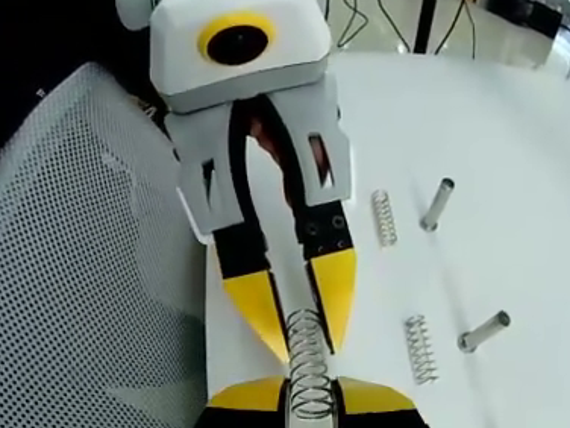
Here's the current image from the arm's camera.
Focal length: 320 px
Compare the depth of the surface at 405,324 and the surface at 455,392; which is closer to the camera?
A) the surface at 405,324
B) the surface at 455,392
B

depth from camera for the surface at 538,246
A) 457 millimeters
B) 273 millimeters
B

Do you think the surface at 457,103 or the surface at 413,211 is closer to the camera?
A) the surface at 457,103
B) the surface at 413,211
B

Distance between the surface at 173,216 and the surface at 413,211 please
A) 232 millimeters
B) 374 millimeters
A

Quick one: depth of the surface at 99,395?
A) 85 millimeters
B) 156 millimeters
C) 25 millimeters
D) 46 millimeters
B

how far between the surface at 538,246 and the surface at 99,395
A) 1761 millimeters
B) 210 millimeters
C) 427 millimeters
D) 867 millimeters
C

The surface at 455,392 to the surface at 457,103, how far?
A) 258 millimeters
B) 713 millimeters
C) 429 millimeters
C

